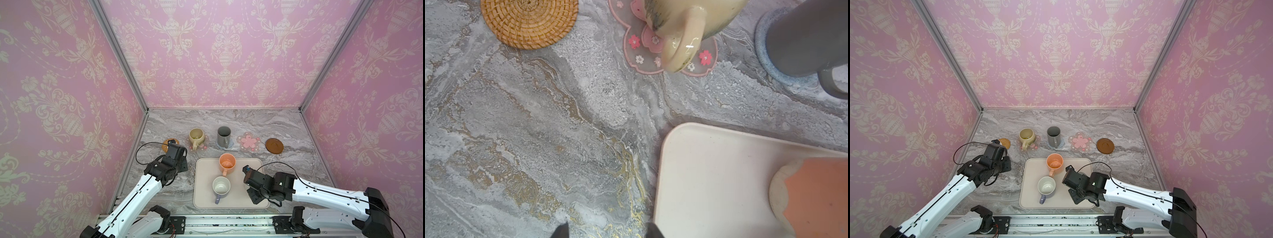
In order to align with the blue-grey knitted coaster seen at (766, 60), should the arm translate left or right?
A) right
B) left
A)
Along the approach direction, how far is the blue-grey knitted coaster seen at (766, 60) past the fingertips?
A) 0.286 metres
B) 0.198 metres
B)
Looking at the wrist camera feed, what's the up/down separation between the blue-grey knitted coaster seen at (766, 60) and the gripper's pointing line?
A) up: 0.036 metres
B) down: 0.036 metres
A)
